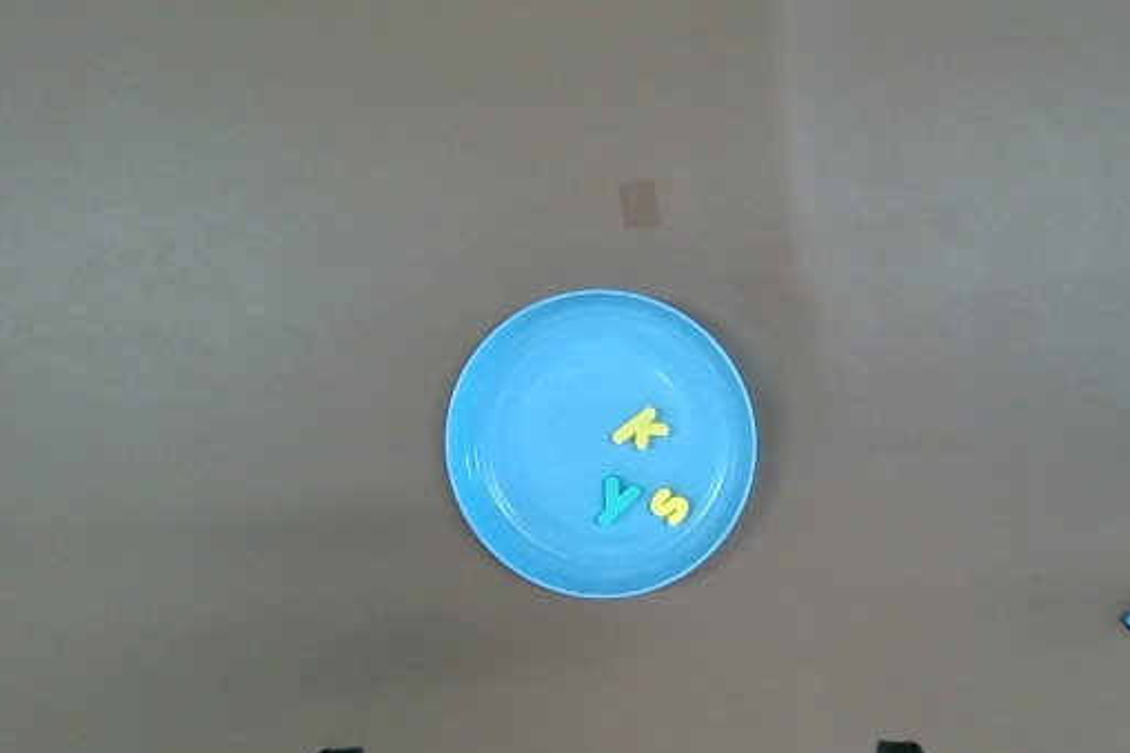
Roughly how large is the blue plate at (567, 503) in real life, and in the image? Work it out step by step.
True size: about 19.7 cm
Edges: (447, 444), (755, 444)
Apparent size = 755 - 447 = 308 px
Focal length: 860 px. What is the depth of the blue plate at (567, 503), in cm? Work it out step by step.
Distance = focal length * true size / apparent size = 860 * 19.7 / 308 = 55.0 cm
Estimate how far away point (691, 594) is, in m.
0.582
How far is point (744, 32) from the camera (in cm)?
54.3
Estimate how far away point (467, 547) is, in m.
0.579
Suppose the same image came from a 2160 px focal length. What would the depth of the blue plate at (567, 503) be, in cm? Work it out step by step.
Distance = focal length * true size / apparent size = 2160 * 19.7 / 308 = 138.2 cm
